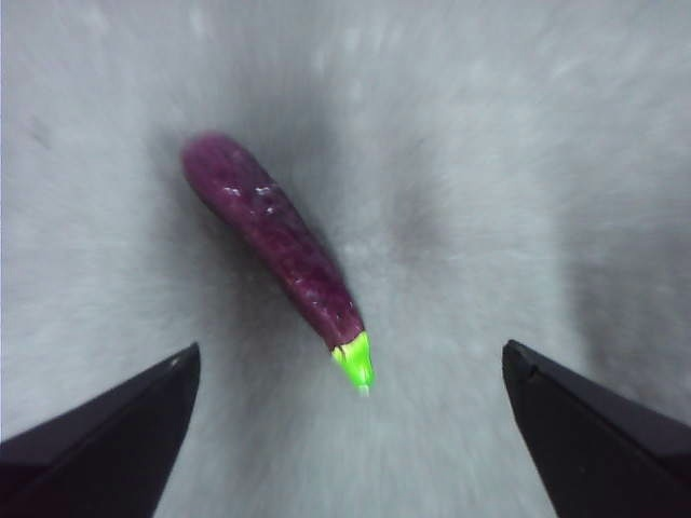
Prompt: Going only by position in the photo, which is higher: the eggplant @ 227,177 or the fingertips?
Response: the eggplant @ 227,177

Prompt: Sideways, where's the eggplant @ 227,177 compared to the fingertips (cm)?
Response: left: 7.3 centimeters

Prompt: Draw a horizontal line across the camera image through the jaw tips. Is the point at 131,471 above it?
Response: no

